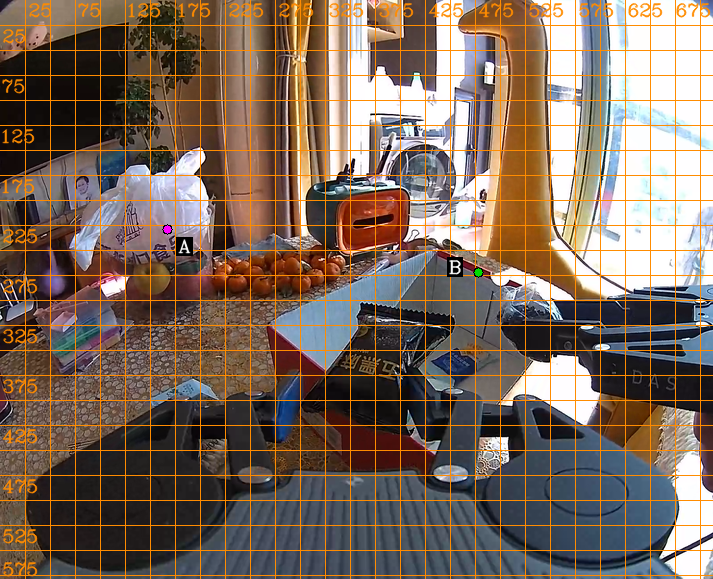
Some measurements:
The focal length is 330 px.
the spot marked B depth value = 42.6 centimetres
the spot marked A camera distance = 44.9 centimetres
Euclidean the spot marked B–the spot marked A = 45.9 centimetres
